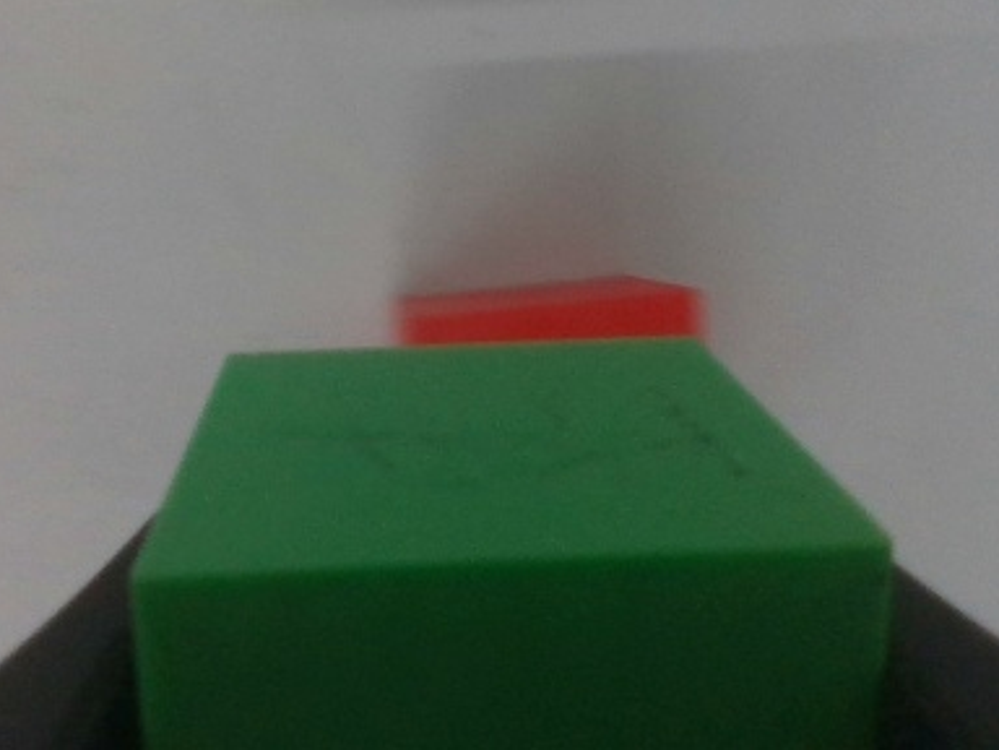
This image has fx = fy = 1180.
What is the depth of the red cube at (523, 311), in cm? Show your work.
Real size ~ 6.3 cm
Endpoints: (396, 317), (700, 304)
Apparent size = sqrt((700 - 396)**2 + (317 - 304)**2) = 304 px
Distance = focal length * real size / apparent size = 1180 * 6.3 / 304 = 24.5 cm
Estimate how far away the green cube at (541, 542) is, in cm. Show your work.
Real size ~ 5.7 cm
Endpoints: (149, 542), (888, 542)
Apparent size = 888 - 149 = 739 px
Distance = focal length * real size / apparent size = 1180 * 5.7 / 739 = 9.1 cm
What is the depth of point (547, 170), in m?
0.246
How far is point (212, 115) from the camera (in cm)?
23.5
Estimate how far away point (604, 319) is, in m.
0.233
